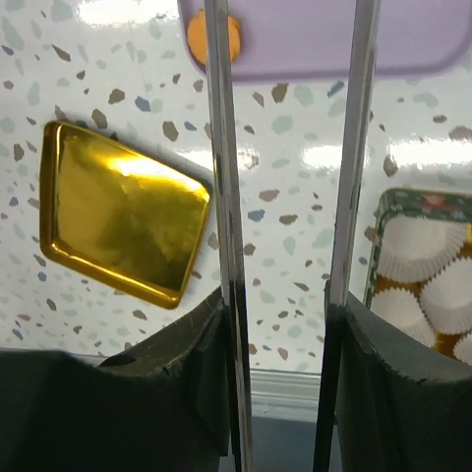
To bring the lavender tray located at (295, 39) to the orange cookie located at (197, 31), should the robot move it toward the left or the right side of the image?
left
Suppose the gripper extends 20 inches forward. Do the fingertips end up short of the point level with the orange cookie located at (197, 31)?
no
